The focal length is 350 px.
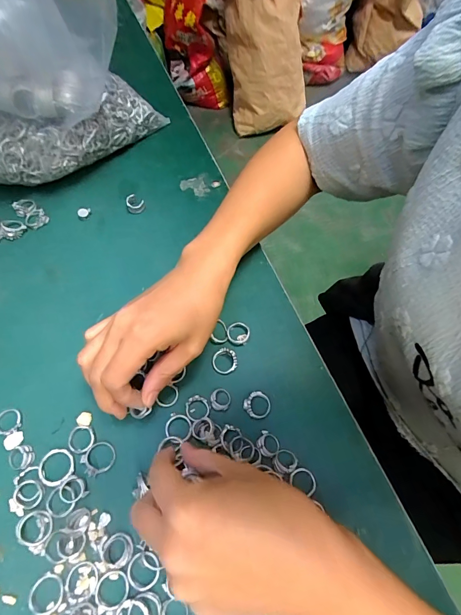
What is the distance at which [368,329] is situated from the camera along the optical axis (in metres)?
0.44

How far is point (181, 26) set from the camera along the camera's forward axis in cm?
138.3

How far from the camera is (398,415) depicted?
0.39m

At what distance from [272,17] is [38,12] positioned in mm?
1363

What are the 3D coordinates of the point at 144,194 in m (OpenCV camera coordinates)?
(-0.097, -0.127, 0.390)

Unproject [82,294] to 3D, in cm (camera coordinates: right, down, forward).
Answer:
(-14.5, -1.2, 34.0)

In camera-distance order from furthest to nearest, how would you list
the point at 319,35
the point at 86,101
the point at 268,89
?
the point at 319,35 > the point at 268,89 > the point at 86,101

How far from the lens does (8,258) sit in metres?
0.35

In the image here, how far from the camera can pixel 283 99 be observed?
1.41m

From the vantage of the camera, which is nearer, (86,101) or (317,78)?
(86,101)

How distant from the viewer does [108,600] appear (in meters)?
0.23

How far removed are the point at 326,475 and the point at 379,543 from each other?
0.06 m

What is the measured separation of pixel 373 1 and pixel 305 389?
213.0 centimetres

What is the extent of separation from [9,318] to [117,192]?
174 millimetres

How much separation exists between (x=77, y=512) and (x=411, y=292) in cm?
28.8

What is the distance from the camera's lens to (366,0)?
164.6 centimetres

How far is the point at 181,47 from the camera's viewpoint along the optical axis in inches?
58.08

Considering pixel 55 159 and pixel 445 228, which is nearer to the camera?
pixel 445 228

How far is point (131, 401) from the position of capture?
0.25 metres

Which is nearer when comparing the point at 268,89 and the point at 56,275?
the point at 56,275

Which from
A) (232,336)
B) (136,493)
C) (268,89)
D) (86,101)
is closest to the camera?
(136,493)

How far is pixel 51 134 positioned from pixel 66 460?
12.70 inches

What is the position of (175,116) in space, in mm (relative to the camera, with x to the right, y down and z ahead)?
(-73, -250, 452)
